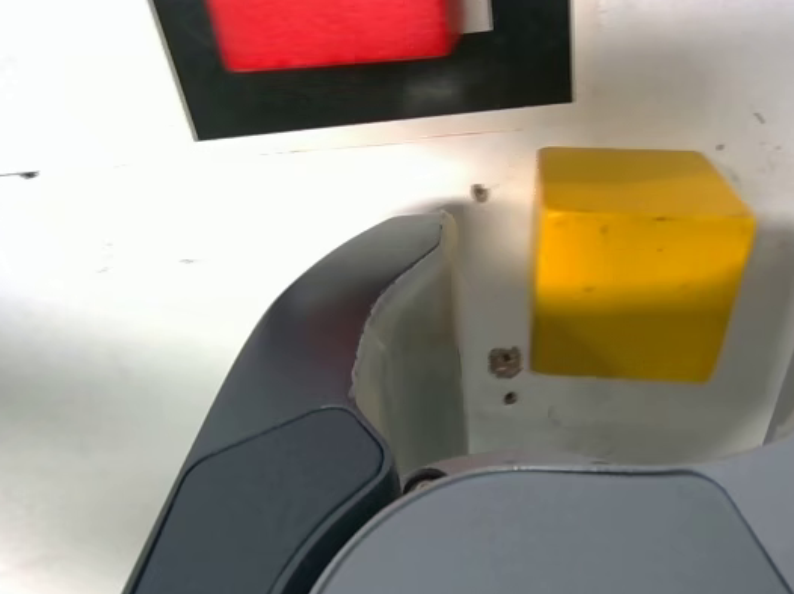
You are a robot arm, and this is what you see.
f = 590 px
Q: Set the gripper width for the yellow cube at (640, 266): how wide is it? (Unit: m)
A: 0.040m
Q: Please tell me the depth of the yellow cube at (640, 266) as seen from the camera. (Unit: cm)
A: 11.5cm
